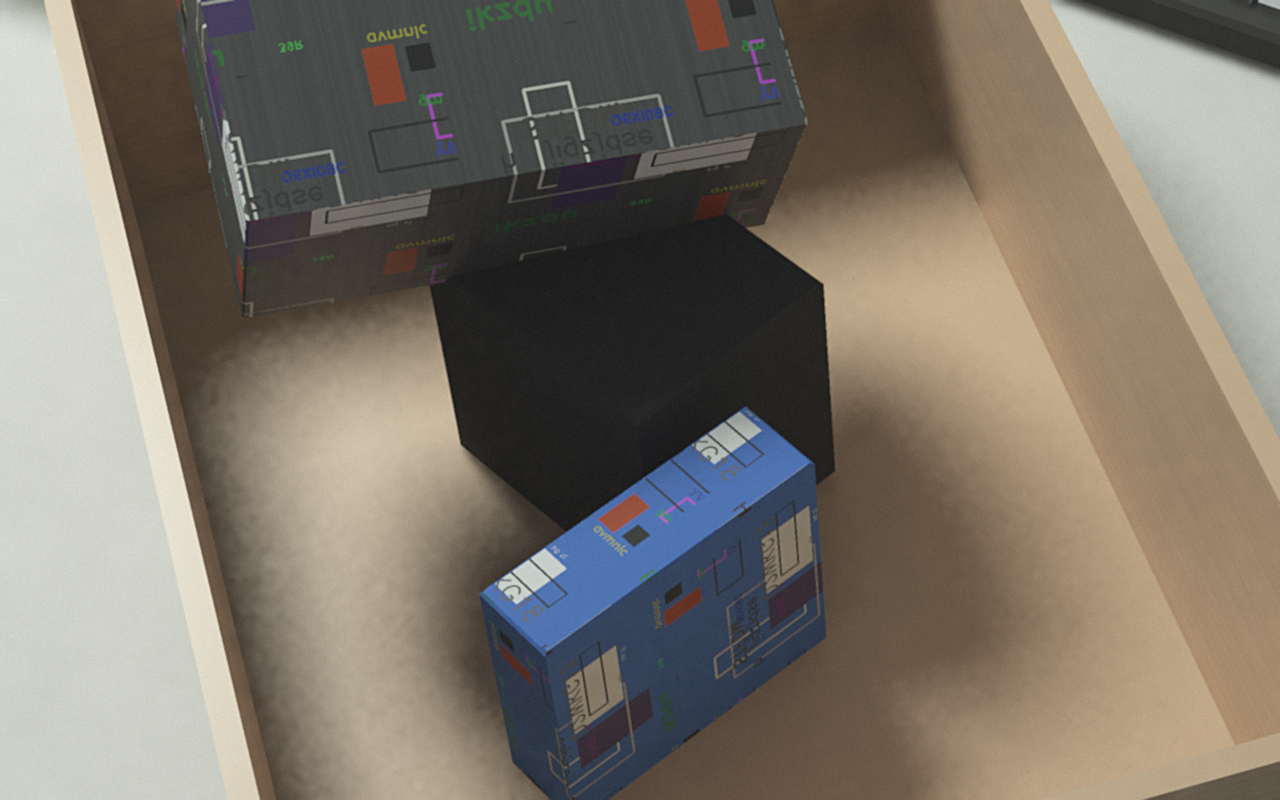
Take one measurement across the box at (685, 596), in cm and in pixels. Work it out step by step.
True size ≈ 9.9 cm
Edges: (505, 723), (816, 505)
Size in pixels = √((816 - 505)² + (723 - 505)²) = 380 px
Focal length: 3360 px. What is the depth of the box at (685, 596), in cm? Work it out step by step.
Distance = focal length × true size / size in pixels = 3360 × 9.9 / 380 = 87.5 cm
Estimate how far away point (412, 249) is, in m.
0.88
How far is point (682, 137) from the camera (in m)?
0.86
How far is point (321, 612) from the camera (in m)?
0.94
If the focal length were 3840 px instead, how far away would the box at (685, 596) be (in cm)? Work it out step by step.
Distance = focal length × true size / size in pixels = 3840 × 9.9 / 380 = 100.0 cm
